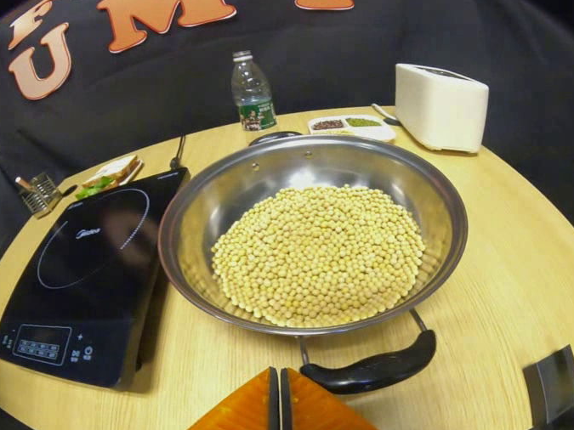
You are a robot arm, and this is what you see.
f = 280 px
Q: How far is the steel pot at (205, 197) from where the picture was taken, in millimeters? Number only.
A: 278
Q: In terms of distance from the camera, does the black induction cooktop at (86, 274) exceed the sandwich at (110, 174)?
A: No.
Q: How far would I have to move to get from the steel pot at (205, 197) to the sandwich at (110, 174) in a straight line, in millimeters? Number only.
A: 351
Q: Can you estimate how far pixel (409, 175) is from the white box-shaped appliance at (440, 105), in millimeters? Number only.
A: 210
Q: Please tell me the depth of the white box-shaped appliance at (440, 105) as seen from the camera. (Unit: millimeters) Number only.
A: 350
